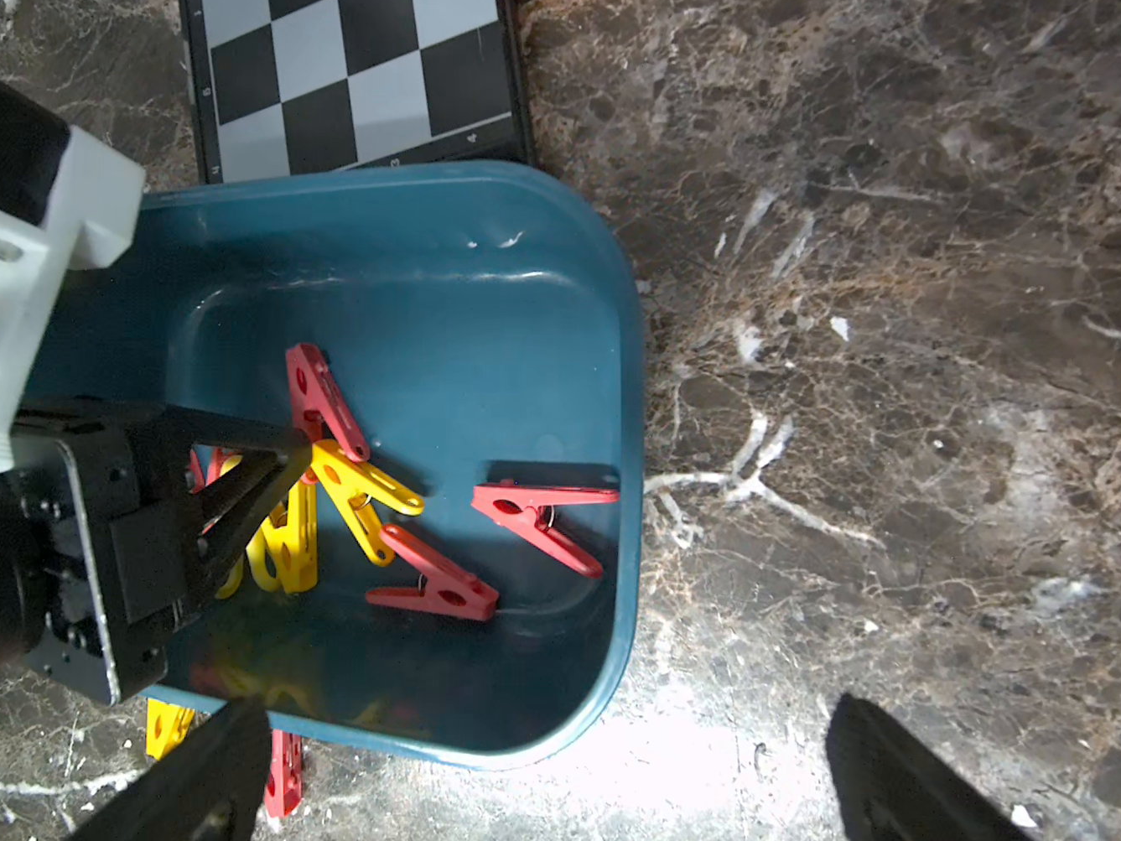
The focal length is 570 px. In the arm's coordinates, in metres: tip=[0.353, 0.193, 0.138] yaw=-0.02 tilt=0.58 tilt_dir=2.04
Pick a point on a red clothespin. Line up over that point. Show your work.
Red clothespin: pixel (455, 592)
Spot straight below the gripper: (613, 611)
Error right in the picture ≈ -0.073 m
Error up in the picture ≈ -0.015 m (as if seen from straight overhead; perspective puts the point's pixel above the landing spot)
Picture right, in the arm's axes = (cos(yaw), sin(yaw)) = (cos(-0.02), sin(-0.02)) = (1.000, -0.020)
Picture up, in the arm's axes = (-sin(yaw), cos(yaw)) = (0.020, 1.000)
Move = error right · picture right + error up · picture up = -0.073 · (1.000, -0.020) + (-0.015) · (0.020, 1.000) = (-0.073, -0.014) m
New position = tip + move = (0.353, 0.193) + (-0.073, -0.014) = (0.280, 0.179) m
Length of the move = √((-0.073)² + (-0.014)²) = 0.074 m
Lined up to begin with (within 0.02 m)? 0.074 ≥ 0.02, so no
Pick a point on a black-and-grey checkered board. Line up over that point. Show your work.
Black-and-grey checkered board: pixel (349, 9)
Spot straight below the gripper: (613, 611)
Error right in the picture ≈ -0.110 m
Error up in the picture ≈ 0.197 m
Picture right, in the arm's axes = (cos(yaw), sin(yaw)) = (cos(-0.02), sin(-0.02)) = (1.000, -0.020)
Picture up, in the arm's axes = (-sin(yaw), cos(yaw)) = (0.020, 1.000)
Move = error right · picture right + error up · picture up = -0.110 · (1.000, -0.020) + 0.197 · (0.020, 1.000) = (-0.106, 0.199) m
New position = tip + move = (0.353, 0.193) + (-0.106, 0.199) = (0.247, 0.392) m
Length of the move = √((-0.106)² + 0.199²) = 0.225 m
Lined up to begin with (within 0.02 m)? 0.225 ≥ 0.02, so no
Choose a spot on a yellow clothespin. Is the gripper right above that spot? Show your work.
Yellow clothespin: pixel (355, 484)
Spot straight below the gripper: (613, 611)
Error right in the picture ≈ -0.117 m
Error up in the picture ≈ 0.023 m
Picture right, in the arm's axes = (cos(yaw), sin(yaw)) = (cos(-0.02), sin(-0.02)) = (1.000, -0.020)
Picture up, in the arm's axes = (-sin(yaw), cos(yaw)) = (0.020, 1.000)
Move = error right · picture right + error up · picture up = -0.117 · (1.000, -0.020) + 0.023 · (0.020, 1.000) = (-0.117, 0.025) m
New position = tip + move = (0.353, 0.193) + (-0.117, 0.025) = (0.236, 0.218) m
Length of the move = √((-0.117)² + 0.025²) = 0.120 m
Lined up (within 0.02 m)? 0.120 ≥ 0.02, so no
